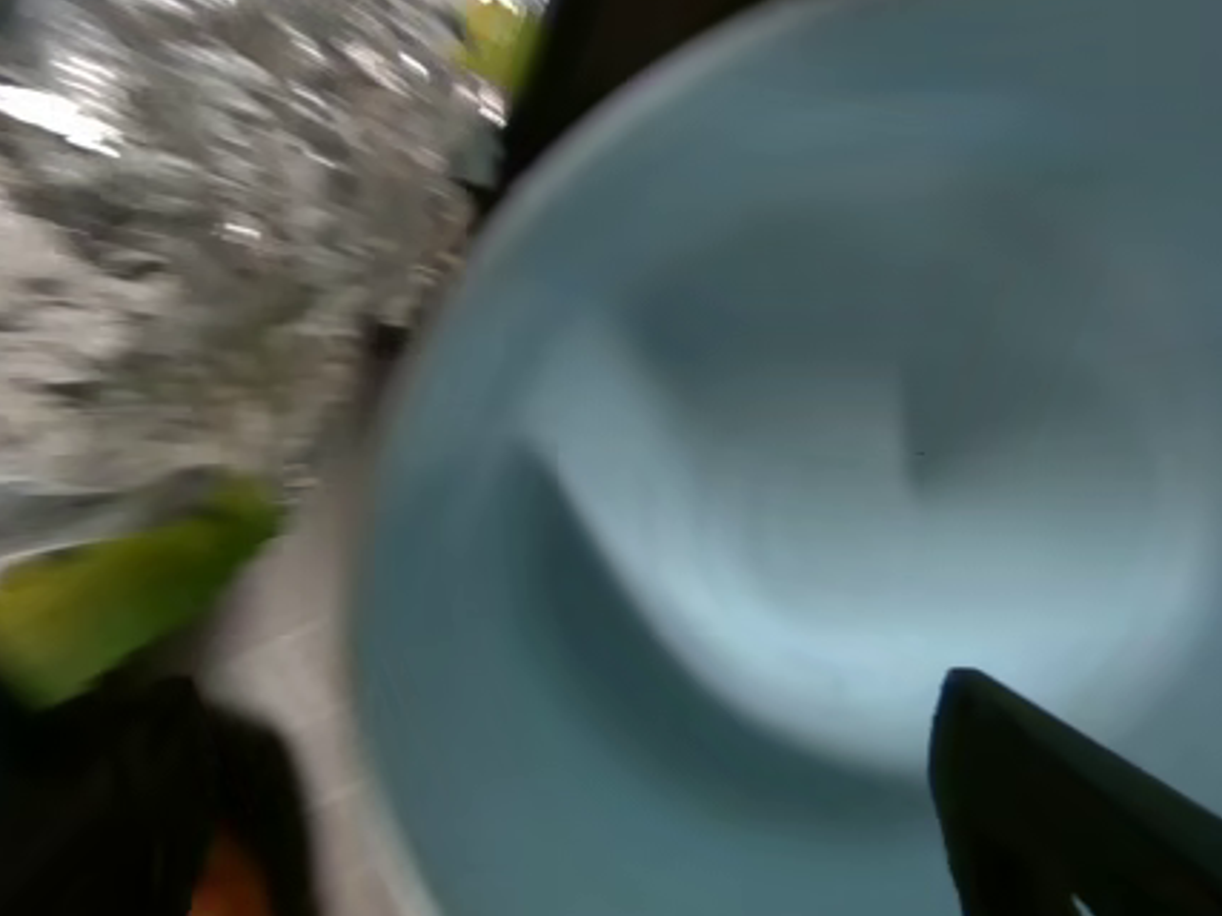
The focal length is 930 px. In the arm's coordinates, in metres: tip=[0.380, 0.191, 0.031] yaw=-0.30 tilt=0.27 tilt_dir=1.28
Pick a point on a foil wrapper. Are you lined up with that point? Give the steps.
Foil wrapper: pixel (147, 193)
Where the gripper would land: (550, 618)
Error right in the picture ~ -0.044 m
Error up in the picture ~ 0.057 m
Picture right, in the arm's axes = (cos(yaw), sin(yaw)) = (cos(-0.30), sin(-0.30)) = (0.955, -0.296)
Picture up, in the arm's axes = (-sin(yaw), cos(yaw)) = (0.296, 0.955)
Move = error right * picture right + error up * picture up = -0.044 * (0.955, -0.296) + 0.057 * (0.296, 0.955) = (-0.025, 0.067) m
Goal = tip + move = (0.380, 0.191) + (-0.025, 0.067) = (0.355, 0.258) m
Distance to move = sqrt((-0.025)**2 + 0.067**2) = 0.072 m
Lined up (within 0.02 m)? 0.072 >= 0.02, so no
